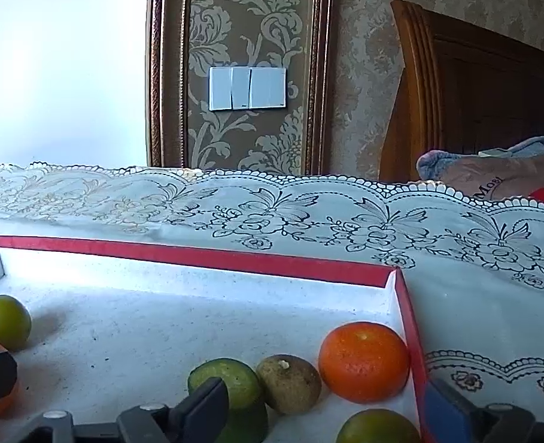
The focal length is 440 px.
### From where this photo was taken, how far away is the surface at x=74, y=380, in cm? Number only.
21.4

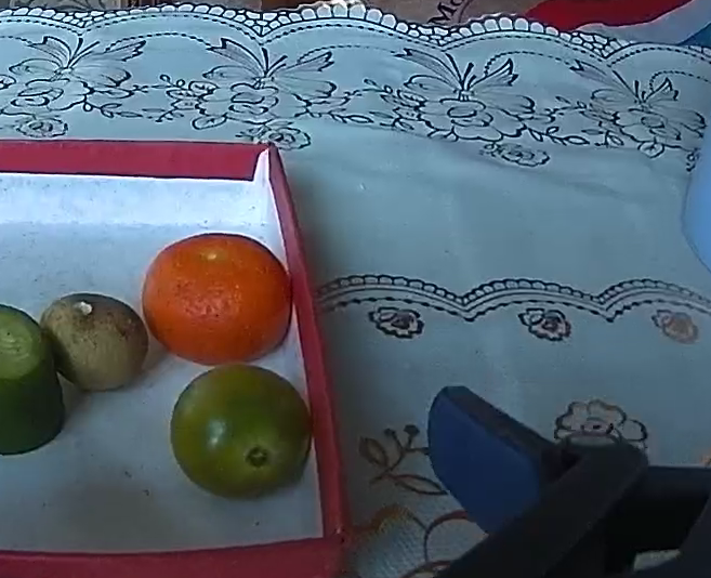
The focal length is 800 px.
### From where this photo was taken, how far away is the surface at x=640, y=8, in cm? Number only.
123.0

